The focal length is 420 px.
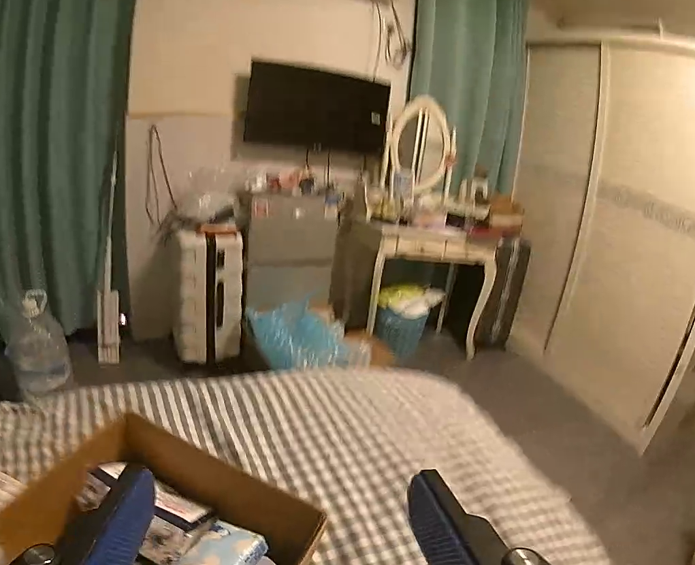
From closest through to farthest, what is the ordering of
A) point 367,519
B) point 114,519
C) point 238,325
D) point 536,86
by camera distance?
1. point 114,519
2. point 367,519
3. point 238,325
4. point 536,86

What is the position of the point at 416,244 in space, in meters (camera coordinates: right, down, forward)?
(0.318, -0.179, 1.926)

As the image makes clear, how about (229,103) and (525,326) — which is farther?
(525,326)

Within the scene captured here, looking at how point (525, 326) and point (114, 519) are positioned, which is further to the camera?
point (525, 326)

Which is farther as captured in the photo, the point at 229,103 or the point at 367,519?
the point at 229,103

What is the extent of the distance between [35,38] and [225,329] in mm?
1678

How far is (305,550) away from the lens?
0.30 metres

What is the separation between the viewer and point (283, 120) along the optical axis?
6.060 ft

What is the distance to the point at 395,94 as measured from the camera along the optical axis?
2083 mm

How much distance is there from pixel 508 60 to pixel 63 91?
93.89 inches

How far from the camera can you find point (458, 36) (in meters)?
2.01

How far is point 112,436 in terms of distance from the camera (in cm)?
32.0

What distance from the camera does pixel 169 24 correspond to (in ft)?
5.06

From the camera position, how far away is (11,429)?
37.7 cm

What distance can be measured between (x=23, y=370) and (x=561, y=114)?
293.8 centimetres

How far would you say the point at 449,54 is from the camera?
205.4cm

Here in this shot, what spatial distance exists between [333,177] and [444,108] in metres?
0.76

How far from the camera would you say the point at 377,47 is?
196.5cm

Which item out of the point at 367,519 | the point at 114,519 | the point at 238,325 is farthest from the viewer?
the point at 238,325

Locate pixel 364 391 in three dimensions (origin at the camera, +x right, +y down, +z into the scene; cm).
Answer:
(2.7, 16.3, 61.9)

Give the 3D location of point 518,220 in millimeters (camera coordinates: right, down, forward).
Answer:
(926, -359, 2139)

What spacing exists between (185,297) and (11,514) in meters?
1.44

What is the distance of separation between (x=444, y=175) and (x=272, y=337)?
1379 millimetres
